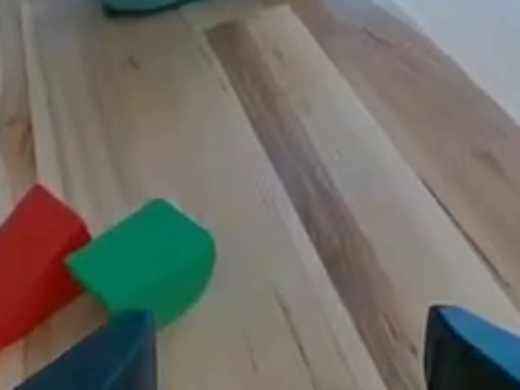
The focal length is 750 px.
required jaw opening for the green block at pixel column 142, row 265 ... 0.04 m
the green block at pixel column 142, row 265 depth from viewpoint ... 0.22 m
Euclidean distance the red block at pixel column 17, row 286 to the green block at pixel column 142, row 265 ... 0.04 m
